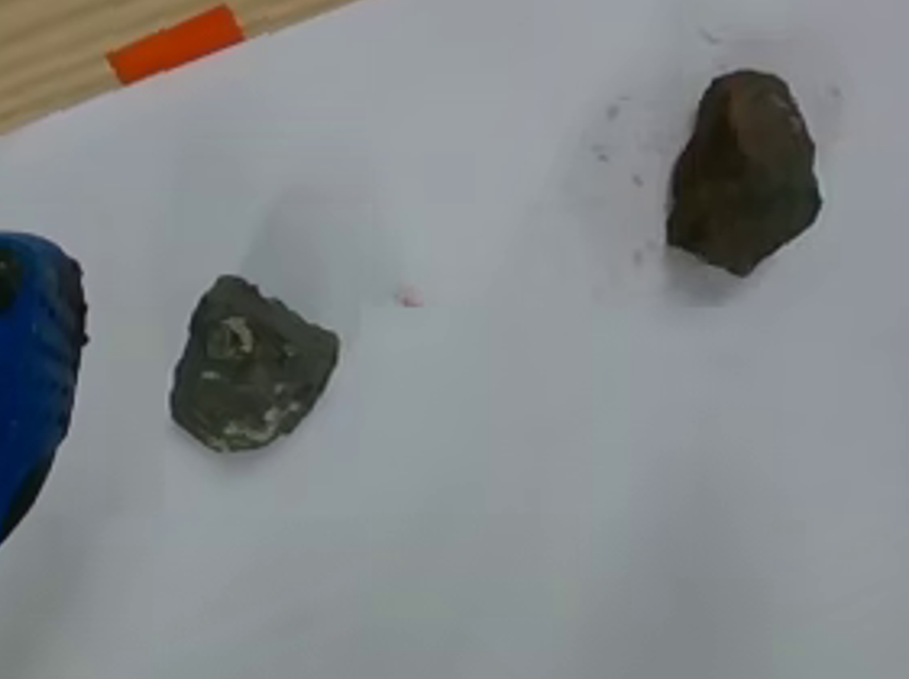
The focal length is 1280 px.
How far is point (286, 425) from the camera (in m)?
0.188
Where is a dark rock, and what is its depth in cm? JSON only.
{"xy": [742, 198], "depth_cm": 17.9}
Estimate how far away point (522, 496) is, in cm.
20.1
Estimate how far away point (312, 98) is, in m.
0.193
